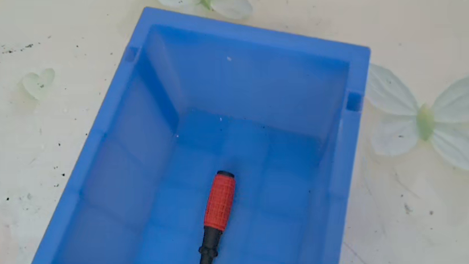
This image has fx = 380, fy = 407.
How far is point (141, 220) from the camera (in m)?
0.30
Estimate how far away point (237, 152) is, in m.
0.32
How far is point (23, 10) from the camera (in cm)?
41.4
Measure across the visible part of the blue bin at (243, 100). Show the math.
Actual span: about 14.8 cm
Opposite edges: (54, 213), (338, 255)
Apparent span = sqrt((338 - 54)^2 + (255 - 213)^2) = 287 px
